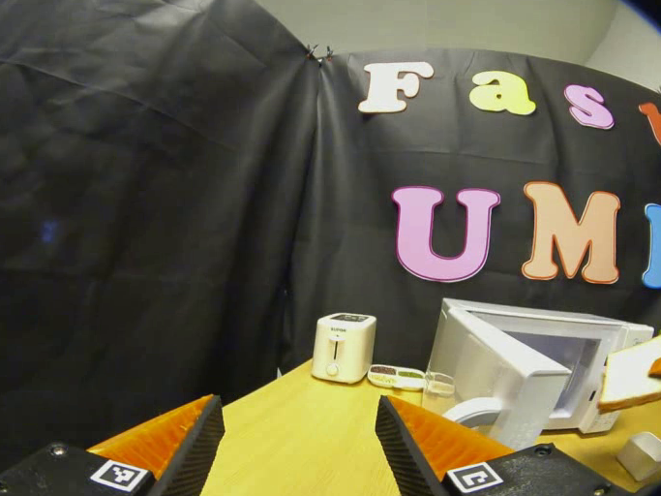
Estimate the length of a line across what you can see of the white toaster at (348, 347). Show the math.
Actual size ≈ 13.2 cm
Edges: (315, 344), (372, 350)
Size in the image = sqrt((372 - 315)^2 + (350 - 344)^2) = 57 px
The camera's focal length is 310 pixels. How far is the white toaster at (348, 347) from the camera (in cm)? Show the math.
Depth = focal length * actual size / size in the image = 310 * 13.2 / 57 = 71.8 cm
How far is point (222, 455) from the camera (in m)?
0.325
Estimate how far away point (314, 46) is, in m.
1.084
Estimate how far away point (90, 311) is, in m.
0.429
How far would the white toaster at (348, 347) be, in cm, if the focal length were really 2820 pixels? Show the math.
Depth = focal length * actual size / size in the image = 2820 * 13.2 / 57 = 653.1 cm
